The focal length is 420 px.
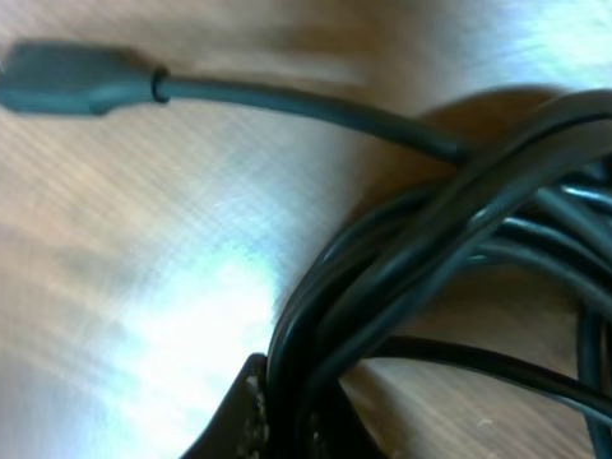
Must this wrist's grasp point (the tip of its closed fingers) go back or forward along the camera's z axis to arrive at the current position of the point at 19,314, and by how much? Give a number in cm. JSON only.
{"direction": "forward", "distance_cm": 2.4}

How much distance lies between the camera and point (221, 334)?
10.7cm

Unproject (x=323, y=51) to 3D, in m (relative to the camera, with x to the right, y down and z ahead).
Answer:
(0.003, -0.034, 0.078)

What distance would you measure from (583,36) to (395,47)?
0.031m

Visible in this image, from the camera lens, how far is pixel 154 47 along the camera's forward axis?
0.084 meters

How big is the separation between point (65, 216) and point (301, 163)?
0.064 metres

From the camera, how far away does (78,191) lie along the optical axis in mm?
100

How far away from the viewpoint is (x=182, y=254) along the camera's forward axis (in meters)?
0.101

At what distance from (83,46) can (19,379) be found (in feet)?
0.353

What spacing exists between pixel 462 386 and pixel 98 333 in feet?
0.320

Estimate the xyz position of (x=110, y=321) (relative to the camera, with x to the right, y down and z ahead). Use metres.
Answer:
(-0.054, 0.026, 0.113)

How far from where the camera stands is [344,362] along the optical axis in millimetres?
73

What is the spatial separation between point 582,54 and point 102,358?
135mm

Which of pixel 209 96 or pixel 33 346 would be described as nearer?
pixel 209 96

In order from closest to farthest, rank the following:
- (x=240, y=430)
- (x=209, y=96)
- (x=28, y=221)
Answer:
(x=240, y=430), (x=209, y=96), (x=28, y=221)

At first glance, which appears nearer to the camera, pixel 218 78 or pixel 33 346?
pixel 218 78

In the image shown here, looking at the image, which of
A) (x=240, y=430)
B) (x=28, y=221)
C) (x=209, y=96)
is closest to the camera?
(x=240, y=430)

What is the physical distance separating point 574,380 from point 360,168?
60mm

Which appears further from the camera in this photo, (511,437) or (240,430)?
(511,437)

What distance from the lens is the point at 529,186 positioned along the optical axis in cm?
6.4

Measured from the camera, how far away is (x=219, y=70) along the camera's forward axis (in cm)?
8.3

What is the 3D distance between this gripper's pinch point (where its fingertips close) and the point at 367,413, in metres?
0.026

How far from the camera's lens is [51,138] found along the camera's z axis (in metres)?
0.097

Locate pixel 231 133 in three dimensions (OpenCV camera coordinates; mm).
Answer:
(-16, -20, 87)

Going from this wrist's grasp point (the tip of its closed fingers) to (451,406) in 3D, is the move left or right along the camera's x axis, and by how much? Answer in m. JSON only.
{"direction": "right", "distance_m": 0.039}

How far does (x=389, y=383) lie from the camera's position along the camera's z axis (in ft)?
0.334

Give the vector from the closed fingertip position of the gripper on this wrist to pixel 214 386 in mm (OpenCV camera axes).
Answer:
(-22, 10, 19)
